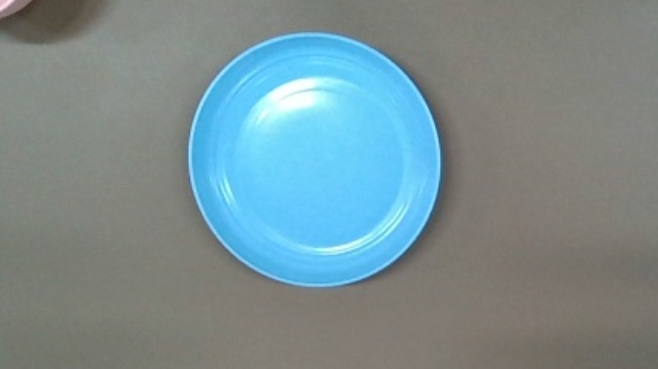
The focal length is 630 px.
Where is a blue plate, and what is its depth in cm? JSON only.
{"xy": [315, 160], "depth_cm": 50.8}
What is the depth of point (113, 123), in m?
0.511
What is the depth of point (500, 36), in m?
0.490
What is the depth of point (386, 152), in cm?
50.5
